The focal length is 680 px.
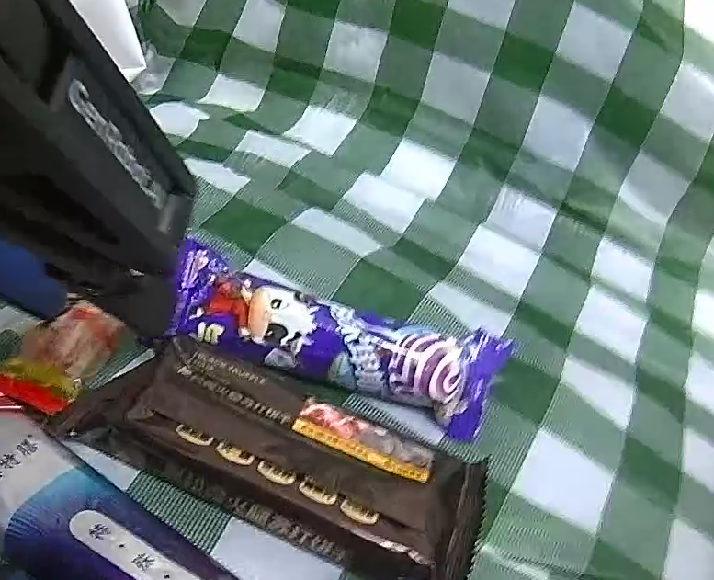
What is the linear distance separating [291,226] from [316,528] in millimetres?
138

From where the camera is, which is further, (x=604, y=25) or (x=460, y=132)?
(x=460, y=132)

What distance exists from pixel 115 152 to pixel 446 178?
0.291 m

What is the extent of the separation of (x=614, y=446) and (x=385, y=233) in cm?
13.9

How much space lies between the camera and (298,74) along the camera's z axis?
1.299ft

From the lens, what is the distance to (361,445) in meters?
0.189

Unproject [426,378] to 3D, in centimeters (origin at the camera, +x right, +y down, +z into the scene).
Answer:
(2.3, 2.7, 21.8)

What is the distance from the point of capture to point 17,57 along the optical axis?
74 millimetres

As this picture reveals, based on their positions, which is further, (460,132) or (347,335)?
(460,132)

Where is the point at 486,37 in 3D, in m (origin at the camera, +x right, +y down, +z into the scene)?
(0.075, -0.138, 0.354)

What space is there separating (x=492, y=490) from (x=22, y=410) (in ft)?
0.478

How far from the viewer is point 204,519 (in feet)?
0.557

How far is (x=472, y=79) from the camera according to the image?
368 mm

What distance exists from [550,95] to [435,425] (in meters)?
0.218

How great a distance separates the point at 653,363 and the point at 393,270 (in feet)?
0.430

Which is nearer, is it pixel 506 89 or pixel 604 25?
pixel 604 25

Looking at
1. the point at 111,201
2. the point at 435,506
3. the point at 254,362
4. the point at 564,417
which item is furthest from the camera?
the point at 564,417

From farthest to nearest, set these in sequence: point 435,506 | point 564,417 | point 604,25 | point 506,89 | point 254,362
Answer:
point 506,89, point 604,25, point 564,417, point 254,362, point 435,506

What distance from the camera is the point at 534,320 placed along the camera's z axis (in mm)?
294

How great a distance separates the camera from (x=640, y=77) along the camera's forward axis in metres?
0.331

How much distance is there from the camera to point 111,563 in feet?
0.456

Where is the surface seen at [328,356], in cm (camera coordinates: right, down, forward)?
(-0.9, 2.1, 21.4)

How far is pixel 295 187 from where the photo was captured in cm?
31.7
